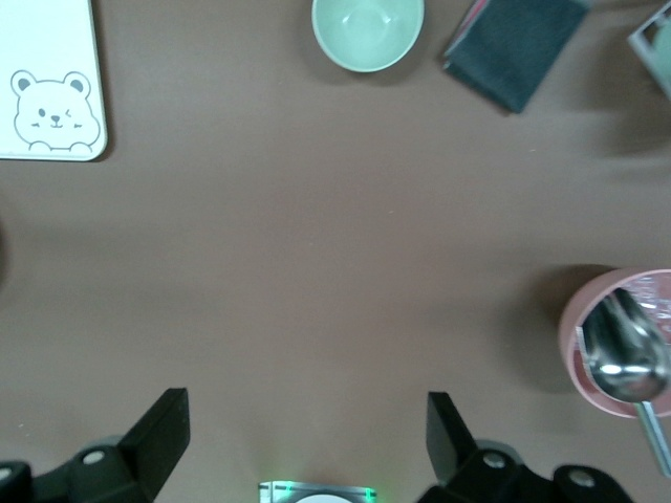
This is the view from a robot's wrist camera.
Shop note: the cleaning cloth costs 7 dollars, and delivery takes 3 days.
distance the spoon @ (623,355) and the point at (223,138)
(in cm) Just about 58.5 centimetres.
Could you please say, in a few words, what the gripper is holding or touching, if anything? Nothing that can be seen.
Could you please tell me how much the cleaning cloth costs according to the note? According to the note, the cleaning cloth costs 7 dollars.
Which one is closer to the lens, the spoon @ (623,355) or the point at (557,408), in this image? The spoon @ (623,355) is nearer.
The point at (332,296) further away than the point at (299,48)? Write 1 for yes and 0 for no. 1
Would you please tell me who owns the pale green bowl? I'm sorry, but the photo can't show who owns the bowl.
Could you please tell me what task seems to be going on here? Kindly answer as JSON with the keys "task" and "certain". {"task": "possibly getting ready to pick up or sort items on a tabletop", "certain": false}
